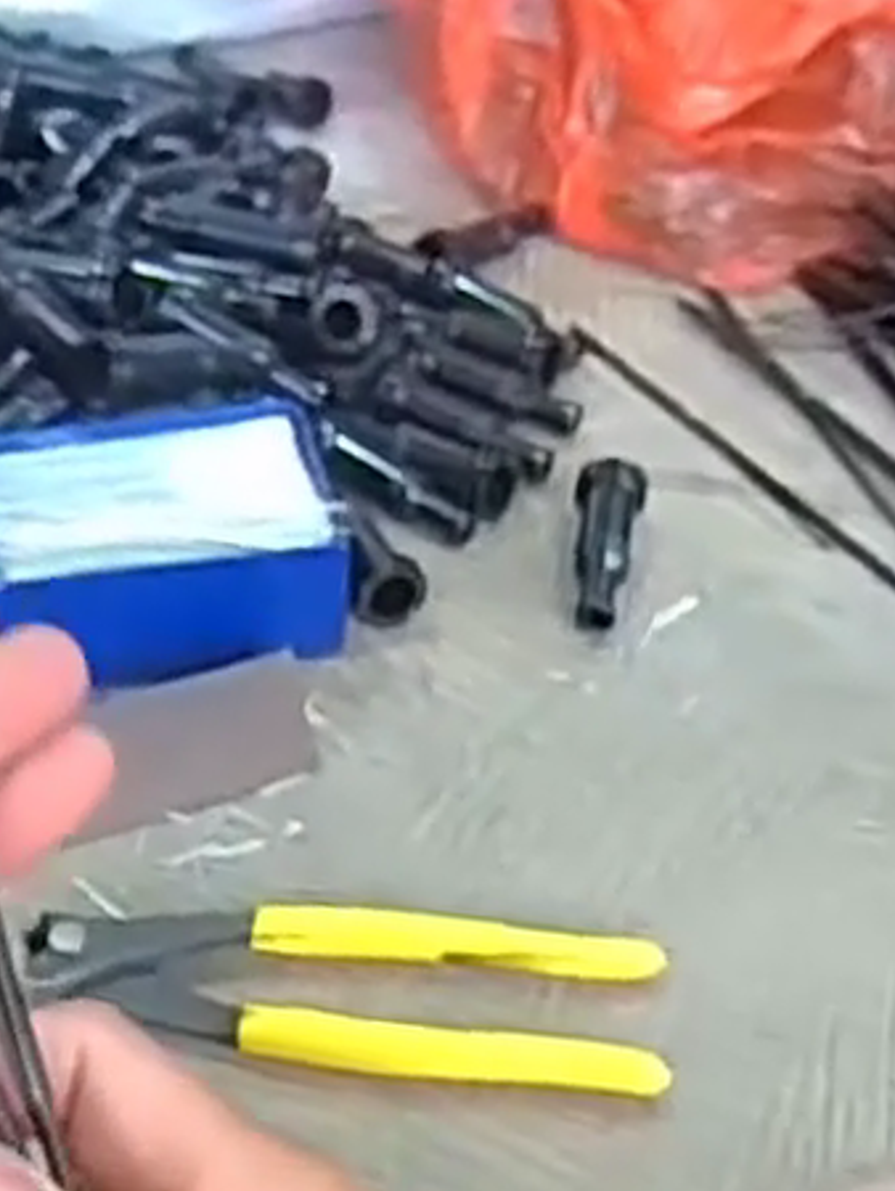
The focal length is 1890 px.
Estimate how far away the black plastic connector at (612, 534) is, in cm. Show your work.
Edges: (617, 458), (587, 632)
Physical span ≈ 5.7 cm
Apparent span = √((617 − 587)² + (632 − 458)²) = 177 px
Distance from the camera = focal length × physical span / apparent span = 1890 × 5.7 / 177 = 60.9 cm
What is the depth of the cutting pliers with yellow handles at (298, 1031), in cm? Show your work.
Edges: (37, 995), (660, 1055)
Physical span ≈ 15.8 cm
Apparent span = √((660 − 37)² + (1055 − 995)²) = 626 px
Distance from the camera = focal length × physical span / apparent span = 1890 × 15.8 / 626 = 47.7 cm
